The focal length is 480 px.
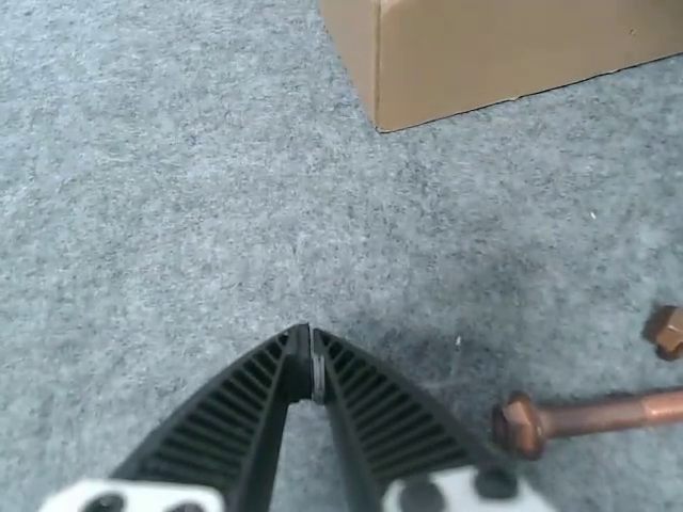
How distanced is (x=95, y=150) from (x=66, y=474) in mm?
140

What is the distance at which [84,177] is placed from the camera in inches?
8.58

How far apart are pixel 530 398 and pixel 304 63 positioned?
0.618 feet

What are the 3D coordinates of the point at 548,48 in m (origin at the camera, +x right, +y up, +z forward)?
(0.089, 0.089, 0.208)

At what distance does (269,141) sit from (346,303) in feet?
0.29

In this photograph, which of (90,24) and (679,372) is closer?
(679,372)

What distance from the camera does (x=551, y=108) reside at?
226mm

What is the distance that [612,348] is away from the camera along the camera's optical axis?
0.565 feet

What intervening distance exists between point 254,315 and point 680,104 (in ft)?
0.71

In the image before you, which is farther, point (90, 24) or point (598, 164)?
point (90, 24)

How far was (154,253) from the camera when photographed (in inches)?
7.80

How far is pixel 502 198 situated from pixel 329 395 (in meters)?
0.13

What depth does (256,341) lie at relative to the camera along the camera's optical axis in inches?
7.06

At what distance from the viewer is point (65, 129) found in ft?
0.76

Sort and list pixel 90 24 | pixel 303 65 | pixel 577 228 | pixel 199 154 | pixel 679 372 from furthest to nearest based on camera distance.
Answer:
pixel 90 24, pixel 303 65, pixel 199 154, pixel 577 228, pixel 679 372

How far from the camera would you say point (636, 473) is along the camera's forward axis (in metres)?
0.15

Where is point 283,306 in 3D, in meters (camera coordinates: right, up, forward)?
(-0.022, -0.020, 0.185)

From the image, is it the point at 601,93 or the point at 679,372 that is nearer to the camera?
the point at 679,372

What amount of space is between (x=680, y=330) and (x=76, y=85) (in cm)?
28.5

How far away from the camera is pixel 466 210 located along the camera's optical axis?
0.660 ft

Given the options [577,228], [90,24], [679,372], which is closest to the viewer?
[679,372]

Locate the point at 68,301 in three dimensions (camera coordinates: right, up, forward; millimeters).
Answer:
(-106, -18, 190)

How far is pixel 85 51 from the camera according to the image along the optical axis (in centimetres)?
25.9
